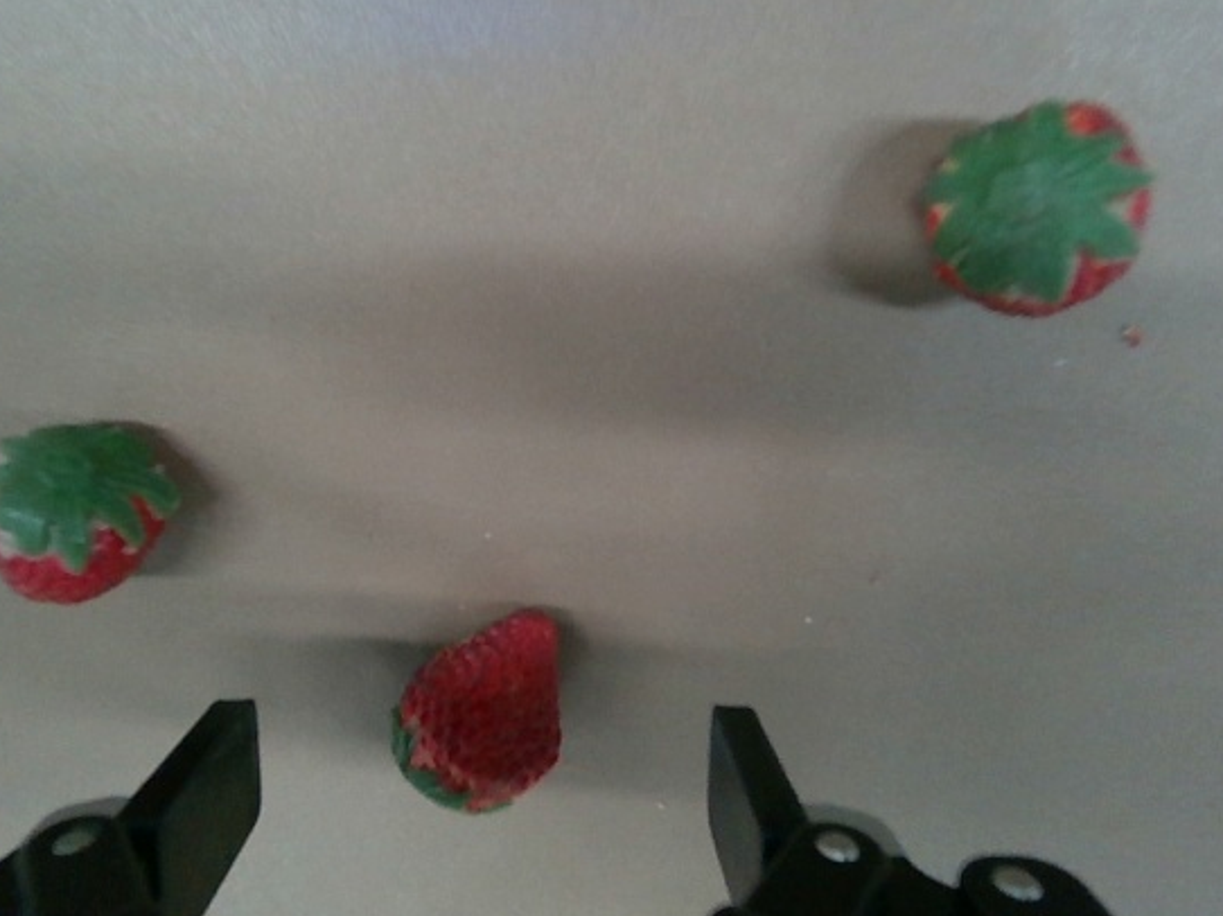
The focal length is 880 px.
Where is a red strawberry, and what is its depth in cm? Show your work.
Pixel: (1036, 201)
Edges: (1000, 123), (1077, 303)
Span in the image = √((1077 − 1000)² + (303 − 123)²) = 196 px
Real span ≈ 2.9 cm
Distance from the camera = focal length × real span ÷ span in the image = 880 × 2.9 ÷ 196 = 13.0 cm
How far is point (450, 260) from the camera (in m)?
0.154
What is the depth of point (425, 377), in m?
0.161
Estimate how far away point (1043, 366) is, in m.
0.158
